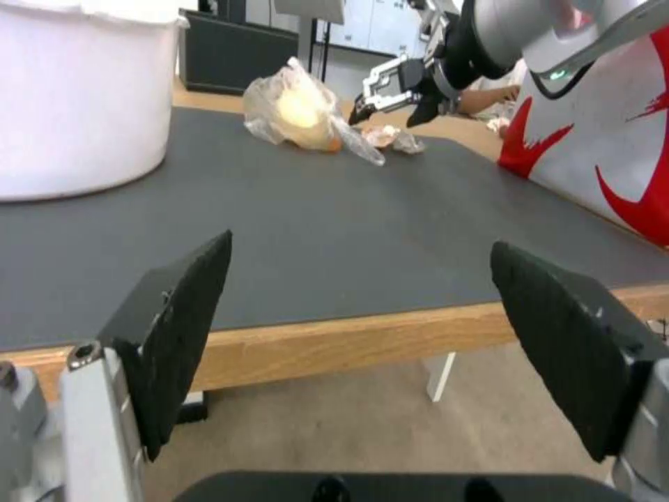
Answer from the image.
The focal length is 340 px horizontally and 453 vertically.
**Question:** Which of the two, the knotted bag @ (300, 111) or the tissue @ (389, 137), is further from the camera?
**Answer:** the tissue

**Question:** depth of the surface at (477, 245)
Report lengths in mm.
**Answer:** ~285 millimetres

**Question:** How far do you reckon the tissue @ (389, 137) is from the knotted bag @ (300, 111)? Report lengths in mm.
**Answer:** ~140 millimetres

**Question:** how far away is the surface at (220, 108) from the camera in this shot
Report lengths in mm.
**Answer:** ~516 millimetres

